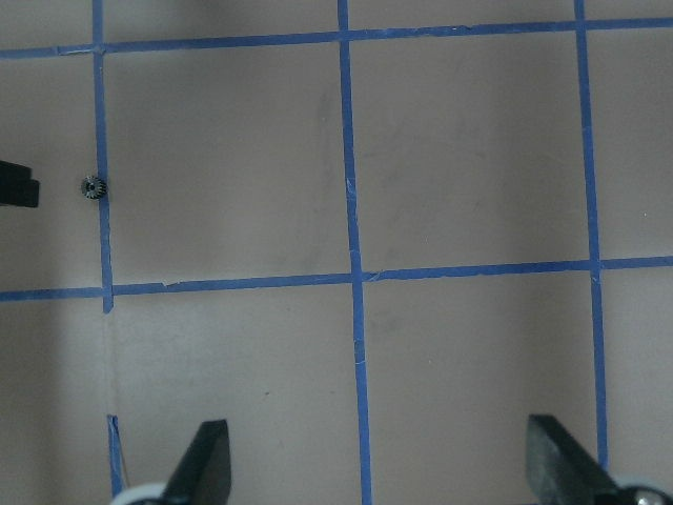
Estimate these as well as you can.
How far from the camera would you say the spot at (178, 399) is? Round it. 19 in.
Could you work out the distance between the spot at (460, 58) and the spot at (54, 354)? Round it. 20 in.
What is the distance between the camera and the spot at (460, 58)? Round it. 19 in.
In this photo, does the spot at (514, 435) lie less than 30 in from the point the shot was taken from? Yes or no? Yes.
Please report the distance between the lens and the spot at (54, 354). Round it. 19 in.
